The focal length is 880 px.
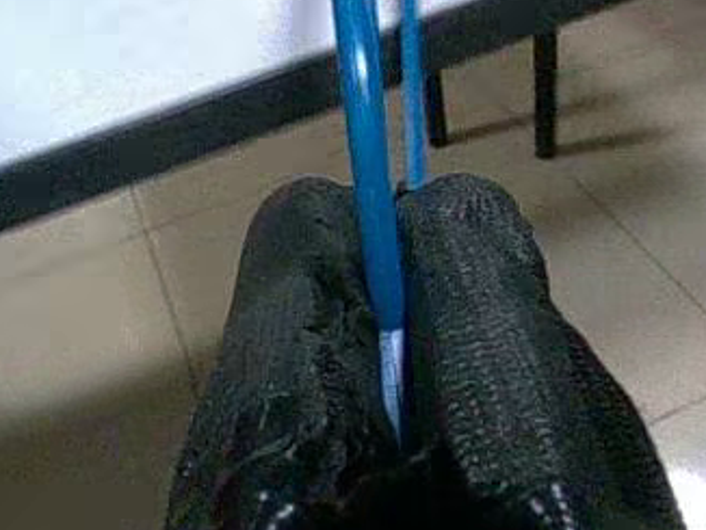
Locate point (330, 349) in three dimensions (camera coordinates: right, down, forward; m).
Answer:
(-0.002, 0.006, 0.065)

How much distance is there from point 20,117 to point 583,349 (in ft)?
0.48

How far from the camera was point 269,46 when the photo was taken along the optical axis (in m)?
0.18

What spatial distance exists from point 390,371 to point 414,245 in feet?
0.04

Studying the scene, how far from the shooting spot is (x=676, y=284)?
104.6cm

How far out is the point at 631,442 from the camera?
0.209 ft

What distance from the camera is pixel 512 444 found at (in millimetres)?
59

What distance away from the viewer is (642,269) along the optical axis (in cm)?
106.6

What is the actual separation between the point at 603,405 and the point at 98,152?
13.9cm

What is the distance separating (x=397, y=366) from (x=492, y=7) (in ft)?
0.46

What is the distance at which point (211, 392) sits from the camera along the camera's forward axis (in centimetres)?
6.6

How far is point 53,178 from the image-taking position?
0.18 metres

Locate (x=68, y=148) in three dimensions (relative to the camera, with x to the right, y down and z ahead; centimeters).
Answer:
(-5.8, -2.4, 17.6)

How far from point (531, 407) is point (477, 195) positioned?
0.03 meters

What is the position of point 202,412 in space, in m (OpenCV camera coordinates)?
(-0.011, 0.011, 0.065)

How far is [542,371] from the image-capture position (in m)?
0.06

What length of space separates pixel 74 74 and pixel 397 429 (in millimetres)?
149

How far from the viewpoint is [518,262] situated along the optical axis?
74 millimetres
